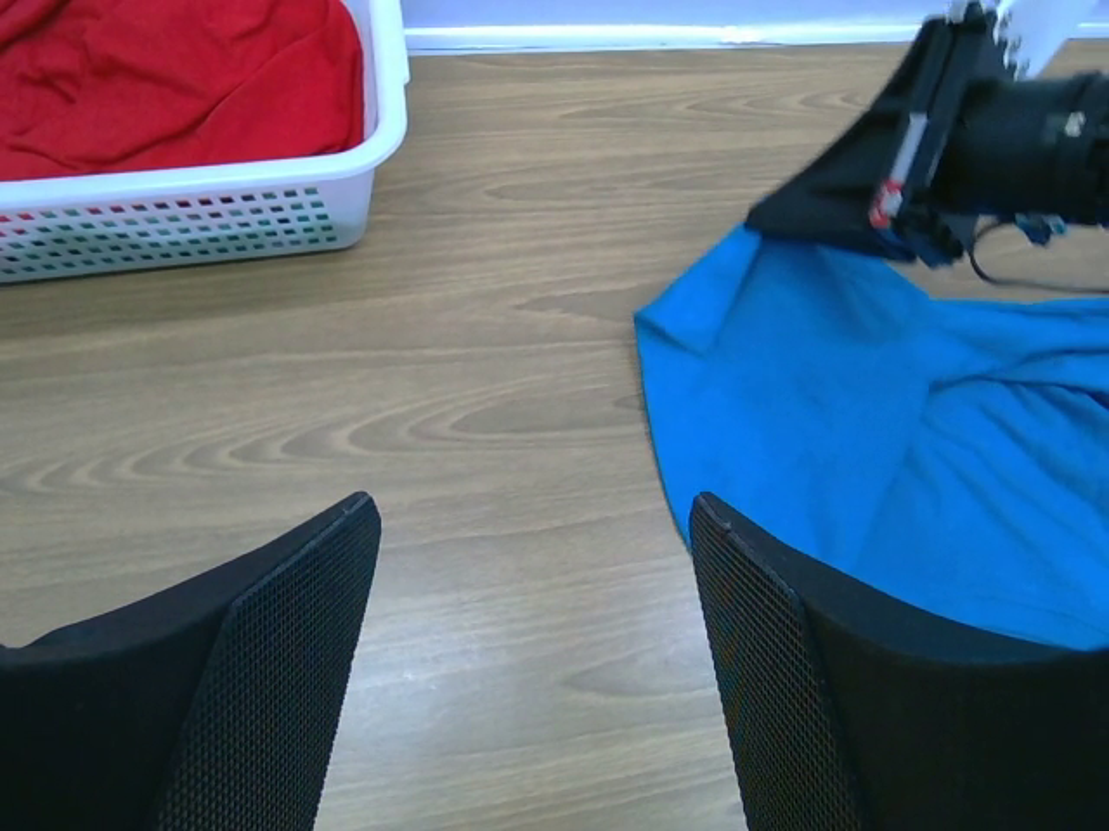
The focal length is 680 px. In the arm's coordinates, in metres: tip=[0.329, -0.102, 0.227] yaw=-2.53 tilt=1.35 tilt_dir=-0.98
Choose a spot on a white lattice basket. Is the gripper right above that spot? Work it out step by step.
White lattice basket: at (71, 225)
Going straight down, the gripper lands at: (509, 654)
Error right in the picture ≈ -0.229 m
Error up in the picture ≈ 0.192 m
Picture right, in the arm's axes = (cos(yaw), sin(yaw)) = (cos(-2.53), sin(-2.53)) = (-0.819, -0.574)
Picture up, in the arm's axes = (-sin(yaw), cos(yaw)) = (0.574, -0.819)
Move = error right × picture right + error up × picture up = -0.229 × (-0.819, -0.574) + 0.192 × (0.574, -0.819) = (0.298, -0.026) m
Target = tip + move = (0.329, -0.102) + (0.298, -0.026) = (0.627, -0.128) m
Distance to move = √(0.298² + (-0.026)²) = 0.299 m
Lined up (within 0.02 m)? 0.299 ≥ 0.02, so no
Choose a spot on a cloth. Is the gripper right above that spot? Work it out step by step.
Cloth: at (910, 437)
Going straight down, the gripper lands at: (509, 654)
Error right in the picture ≈ 0.234 m
Error up in the picture ≈ 0.125 m
Picture right, in the arm's axes = (cos(yaw), sin(yaw)) = (cos(-2.53), sin(-2.53)) = (-0.819, -0.574)
Picture up, in the arm's axes = (-sin(yaw), cos(yaw)) = (0.574, -0.819)
Move = error right × picture right + error up × picture up = 0.234 × (-0.819, -0.574) + 0.125 × (0.574, -0.819) = (-0.120, -0.237) m
Target = tip + move = (0.329, -0.102) + (-0.120, -0.237) = (0.209, -0.339) m
Distance to move = √((-0.120)² + (-0.237)²) = 0.266 m
Lined up (within 0.02 m)? 0.266 ≥ 0.02, so no
